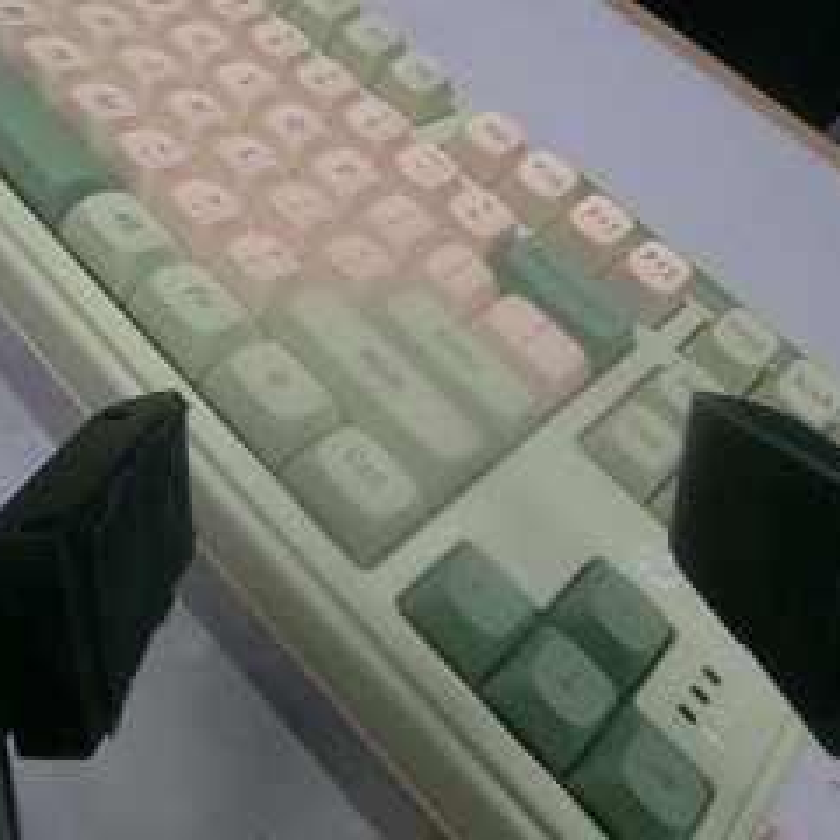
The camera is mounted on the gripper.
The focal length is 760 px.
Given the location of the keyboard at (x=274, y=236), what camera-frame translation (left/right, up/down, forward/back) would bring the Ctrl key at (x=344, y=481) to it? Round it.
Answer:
0.02m left, 0.05m up and 0.04m forward.
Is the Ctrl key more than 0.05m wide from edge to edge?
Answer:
No.
